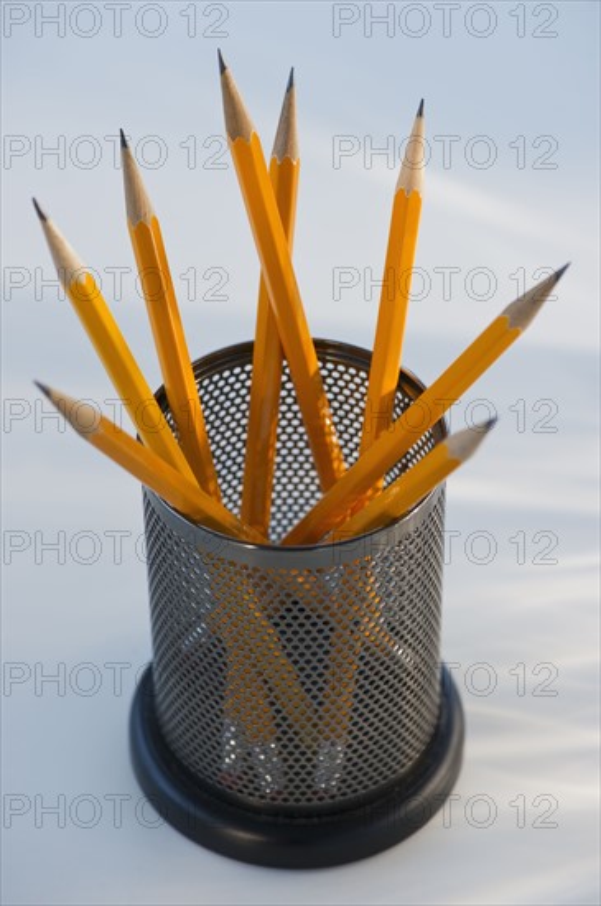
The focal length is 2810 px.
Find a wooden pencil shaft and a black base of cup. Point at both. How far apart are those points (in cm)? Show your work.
Wooden pencil shaft: at (280, 282), depth: about 67.5 cm
Black base of cup: at (298, 829), depth: about 72.6 cm
Difference across the image: about 13.8 cm
Depth difference = 72.6 - 67.5 = 5.1 cm
Total distance = sqrt(difference across the image^2 + depth difference^2) = sqrt(13.8^2 + 5.1^2) = 14.7 cm
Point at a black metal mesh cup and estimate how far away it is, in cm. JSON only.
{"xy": [293, 653], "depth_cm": 69.7}
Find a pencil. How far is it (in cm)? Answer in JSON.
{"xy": [270, 335], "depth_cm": 70.3}
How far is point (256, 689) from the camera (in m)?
0.705
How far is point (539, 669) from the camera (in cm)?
77.7
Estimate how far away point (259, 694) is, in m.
0.706
